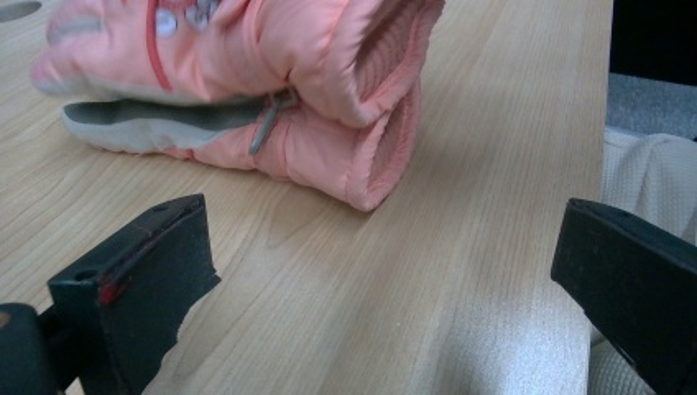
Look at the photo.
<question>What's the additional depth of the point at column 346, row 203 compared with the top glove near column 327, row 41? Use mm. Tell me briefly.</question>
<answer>By about 57 millimetres.</answer>
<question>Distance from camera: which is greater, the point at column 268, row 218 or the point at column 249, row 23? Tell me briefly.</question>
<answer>The farther one is the point at column 268, row 218.</answer>
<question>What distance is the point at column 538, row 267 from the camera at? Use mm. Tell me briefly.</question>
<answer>The point at column 538, row 267 sits about 144 millimetres away.</answer>
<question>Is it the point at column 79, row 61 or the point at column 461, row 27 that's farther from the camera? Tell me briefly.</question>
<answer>The farther one is the point at column 461, row 27.</answer>
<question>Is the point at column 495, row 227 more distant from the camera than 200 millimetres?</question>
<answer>No.</answer>
